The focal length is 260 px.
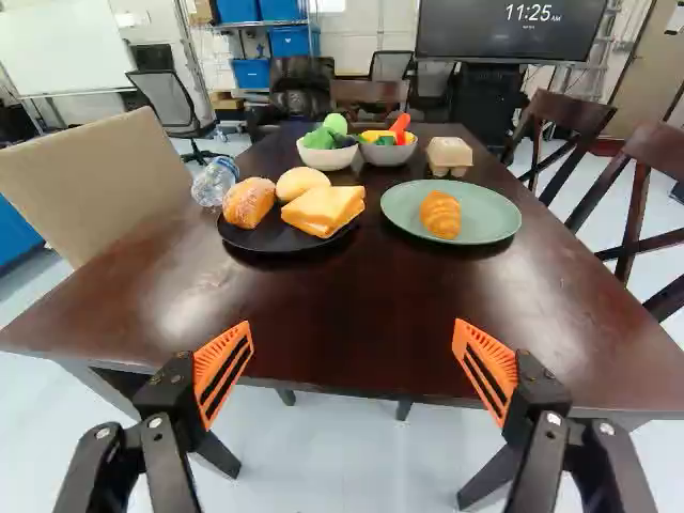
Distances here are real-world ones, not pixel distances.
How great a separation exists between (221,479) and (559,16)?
3877 millimetres

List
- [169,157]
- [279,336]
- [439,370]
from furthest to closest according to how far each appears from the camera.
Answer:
1. [169,157]
2. [279,336]
3. [439,370]

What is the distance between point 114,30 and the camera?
9.937 ft

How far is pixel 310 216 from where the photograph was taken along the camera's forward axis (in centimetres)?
41.9

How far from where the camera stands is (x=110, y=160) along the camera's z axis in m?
0.635

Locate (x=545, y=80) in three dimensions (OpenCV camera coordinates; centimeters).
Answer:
(247.0, -240.1, 315.4)

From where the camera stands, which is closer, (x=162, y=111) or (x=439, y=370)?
(x=439, y=370)

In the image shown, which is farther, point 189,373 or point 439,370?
point 439,370

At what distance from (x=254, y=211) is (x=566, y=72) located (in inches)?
178.42

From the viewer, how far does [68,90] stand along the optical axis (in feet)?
11.417

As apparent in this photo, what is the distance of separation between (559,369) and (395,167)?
23.44 inches

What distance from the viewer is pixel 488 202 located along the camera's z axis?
20.22 inches

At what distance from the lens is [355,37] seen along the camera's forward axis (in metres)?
2.951

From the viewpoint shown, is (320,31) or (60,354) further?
(320,31)

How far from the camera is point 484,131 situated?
2.917 m

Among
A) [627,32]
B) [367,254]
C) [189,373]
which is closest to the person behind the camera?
[189,373]

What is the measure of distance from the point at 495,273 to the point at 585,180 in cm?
314.7

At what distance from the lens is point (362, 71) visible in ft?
10.311

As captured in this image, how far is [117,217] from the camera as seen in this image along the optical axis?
66.6cm

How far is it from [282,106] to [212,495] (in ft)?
10.299

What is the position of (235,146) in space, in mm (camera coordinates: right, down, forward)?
(-1554, -1627, 3397)

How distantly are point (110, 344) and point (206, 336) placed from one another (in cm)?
10.2

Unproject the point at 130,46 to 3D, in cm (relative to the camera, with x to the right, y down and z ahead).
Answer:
(-288.2, -290.6, 318.3)
